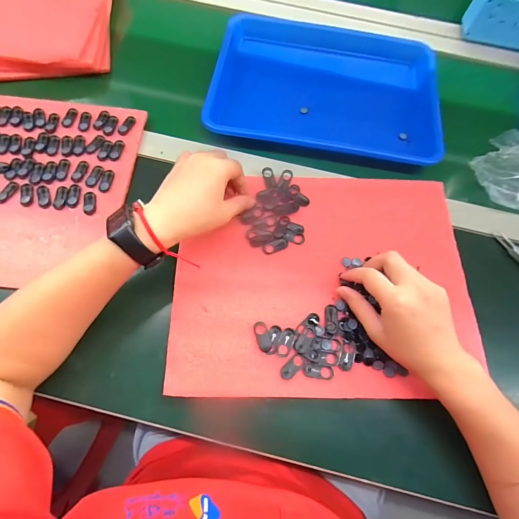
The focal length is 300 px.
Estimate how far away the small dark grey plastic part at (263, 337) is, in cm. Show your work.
Edge pixels: (259, 321), (268, 353)
Real span ≈ 3.5 cm
Span in the image = sqrt((268 - 259)^2 + (353 - 321)^2) = 33 px
Depth = focal length * real span / span in the image = 300 * 3.5 / 33 = 31.8 cm
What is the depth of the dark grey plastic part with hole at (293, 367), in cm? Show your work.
Edge pixels: (281, 377), (301, 358)
Real span ≈ 2.9 cm
Span in the image = sqrt((301 - 281)^2 + (377 - 358)^2) = 28 px
Depth = focal length * real span / span in the image = 300 * 2.9 / 28 = 31.1 cm
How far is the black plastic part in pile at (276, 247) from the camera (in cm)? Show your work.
Edge pixels: (263, 251), (287, 241)
Real span ≈ 3.1 cm
Span in the image = sqrt((287 - 263)^2 + (251 - 241)^2) = 26 px
Depth = focal length * real span / span in the image = 300 * 3.1 / 26 = 35.8 cm
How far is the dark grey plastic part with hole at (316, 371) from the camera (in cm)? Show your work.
Edge pixels: (302, 369), (334, 374)
Real span ≈ 3.3 cm
Span in the image = sqrt((334 - 302)^2 + (374 - 369)^2) = 32 px
Depth = focal length * real span / span in the image = 300 * 3.3 / 32 = 30.9 cm
